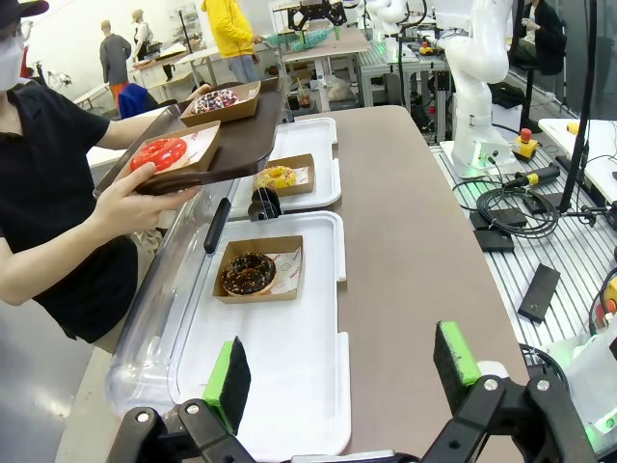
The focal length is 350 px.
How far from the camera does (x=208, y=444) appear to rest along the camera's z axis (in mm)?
77

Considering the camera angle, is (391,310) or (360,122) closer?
(391,310)

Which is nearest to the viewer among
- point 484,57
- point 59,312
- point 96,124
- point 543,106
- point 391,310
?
point 391,310

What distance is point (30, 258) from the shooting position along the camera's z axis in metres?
0.40

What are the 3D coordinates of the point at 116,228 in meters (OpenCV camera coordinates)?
(-0.257, -0.011, 0.422)

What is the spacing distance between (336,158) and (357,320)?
1.604ft

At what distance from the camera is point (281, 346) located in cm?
48.3

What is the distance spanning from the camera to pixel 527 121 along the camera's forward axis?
213.5cm

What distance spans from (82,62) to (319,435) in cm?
497.8

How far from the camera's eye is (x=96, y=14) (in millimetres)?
3209

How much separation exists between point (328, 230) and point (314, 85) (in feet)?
7.45

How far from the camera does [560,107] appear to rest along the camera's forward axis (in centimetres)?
278.6

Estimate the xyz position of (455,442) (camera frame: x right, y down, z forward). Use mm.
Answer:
(36, 50, 69)

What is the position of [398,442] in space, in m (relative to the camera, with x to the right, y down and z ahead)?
(0.109, 0.246, 0.359)

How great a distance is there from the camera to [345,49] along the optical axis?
1.95 metres

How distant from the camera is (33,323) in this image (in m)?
1.80

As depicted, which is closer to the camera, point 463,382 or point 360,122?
point 463,382

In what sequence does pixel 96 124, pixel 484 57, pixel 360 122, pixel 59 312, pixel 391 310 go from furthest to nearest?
pixel 360 122
pixel 484 57
pixel 96 124
pixel 59 312
pixel 391 310

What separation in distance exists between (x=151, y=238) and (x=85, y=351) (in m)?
0.77

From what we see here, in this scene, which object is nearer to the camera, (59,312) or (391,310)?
(391,310)

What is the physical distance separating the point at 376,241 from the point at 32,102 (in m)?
0.71

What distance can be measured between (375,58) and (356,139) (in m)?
1.73

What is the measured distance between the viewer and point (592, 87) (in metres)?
0.48
